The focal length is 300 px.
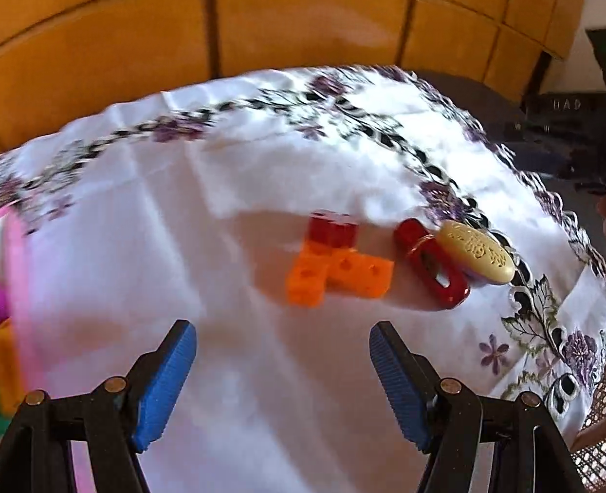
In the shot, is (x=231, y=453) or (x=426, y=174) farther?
(x=426, y=174)

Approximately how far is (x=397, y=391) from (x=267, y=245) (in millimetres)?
145

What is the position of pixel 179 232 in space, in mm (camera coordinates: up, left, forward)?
(10, 90, 205)

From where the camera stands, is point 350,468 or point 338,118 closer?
point 350,468

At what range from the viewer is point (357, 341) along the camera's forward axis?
174 millimetres

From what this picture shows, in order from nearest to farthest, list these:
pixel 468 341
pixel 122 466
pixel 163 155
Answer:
1. pixel 122 466
2. pixel 468 341
3. pixel 163 155

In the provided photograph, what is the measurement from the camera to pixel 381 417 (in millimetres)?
146

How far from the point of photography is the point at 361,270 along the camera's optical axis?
0.601 ft

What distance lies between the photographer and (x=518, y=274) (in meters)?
0.217

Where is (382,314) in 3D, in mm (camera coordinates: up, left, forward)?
(-44, -52, 187)

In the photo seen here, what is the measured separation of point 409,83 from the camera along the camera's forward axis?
422 mm

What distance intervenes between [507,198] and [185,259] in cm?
33.2

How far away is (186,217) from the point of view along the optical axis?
214mm

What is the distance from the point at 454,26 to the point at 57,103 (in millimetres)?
812

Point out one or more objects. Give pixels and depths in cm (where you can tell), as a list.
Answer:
- pink-rimmed tray (20, 294)
- embroidered white cloth (236, 206): 22.6 cm
- red block (332, 232): 19.8 cm
- cream oval case (477, 253): 19.5 cm

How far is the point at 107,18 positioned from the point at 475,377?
55.0 centimetres

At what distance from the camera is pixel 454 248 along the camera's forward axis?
201mm

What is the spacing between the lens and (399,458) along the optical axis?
0.427ft
